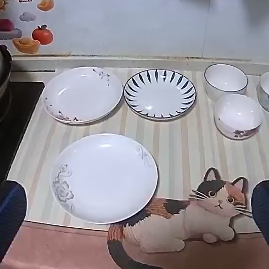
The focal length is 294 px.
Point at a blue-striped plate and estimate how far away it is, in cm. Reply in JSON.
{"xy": [159, 93], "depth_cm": 75.7}
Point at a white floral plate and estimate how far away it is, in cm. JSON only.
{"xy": [83, 93], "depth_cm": 77.0}
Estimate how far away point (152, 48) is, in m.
0.799
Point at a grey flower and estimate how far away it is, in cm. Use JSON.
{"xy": [104, 177], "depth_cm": 57.4}
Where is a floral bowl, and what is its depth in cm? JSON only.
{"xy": [237, 115], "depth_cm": 65.8}
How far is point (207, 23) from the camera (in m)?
0.730
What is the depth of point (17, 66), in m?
0.850
